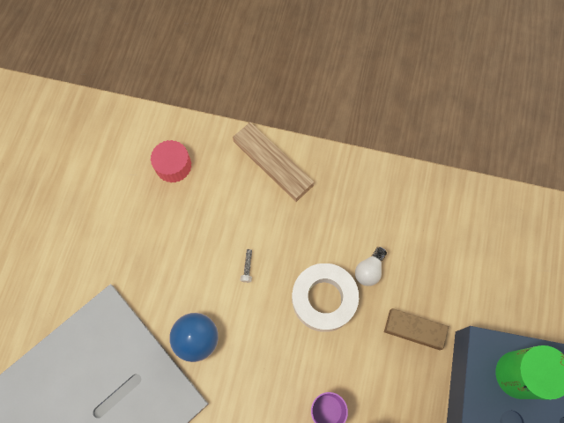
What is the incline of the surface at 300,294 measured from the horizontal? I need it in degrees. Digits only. 0
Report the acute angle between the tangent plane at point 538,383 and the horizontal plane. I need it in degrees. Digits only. 0
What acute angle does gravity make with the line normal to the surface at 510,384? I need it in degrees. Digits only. 90
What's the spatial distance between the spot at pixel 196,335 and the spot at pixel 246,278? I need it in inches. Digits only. 3
